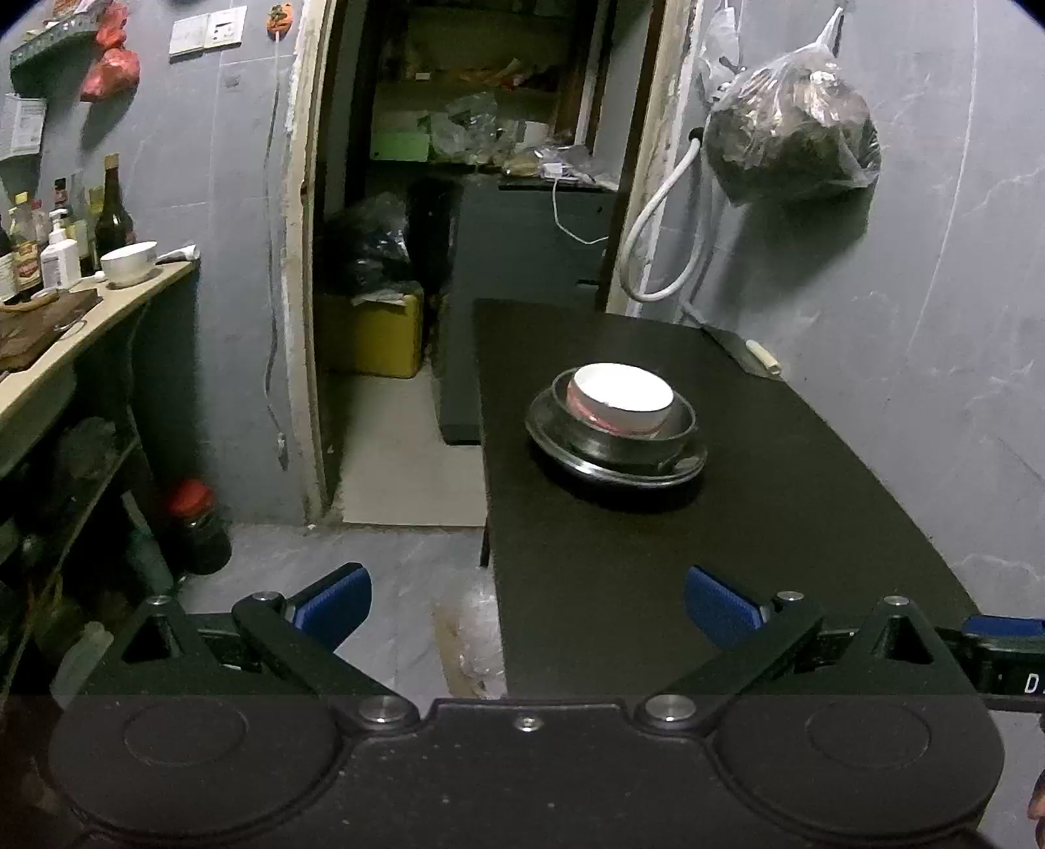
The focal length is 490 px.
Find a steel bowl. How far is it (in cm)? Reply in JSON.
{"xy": [614, 449], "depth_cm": 37.9}
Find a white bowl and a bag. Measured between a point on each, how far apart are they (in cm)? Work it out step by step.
White bowl: at (622, 399), depth ~ 38.6 cm
Bag: at (789, 134), depth ~ 47.0 cm
Offset across the image ~ 45.4 cm
Depth offset = 47.0 - 38.6 = 8.4 cm
Total distance = sqrt(offset across the image**2 + depth offset**2) = sqrt(45.4**2 + 8.4**2) = 46.2 cm
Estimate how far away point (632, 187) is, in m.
0.935
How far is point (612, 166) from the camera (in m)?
1.405
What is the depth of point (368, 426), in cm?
170.3
